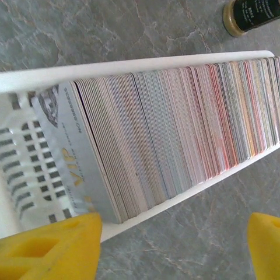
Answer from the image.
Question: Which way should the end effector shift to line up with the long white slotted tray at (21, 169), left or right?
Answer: left

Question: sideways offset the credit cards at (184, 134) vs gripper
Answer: About 0.006 meters right.

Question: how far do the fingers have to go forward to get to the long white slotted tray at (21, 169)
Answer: 0.056 meters.

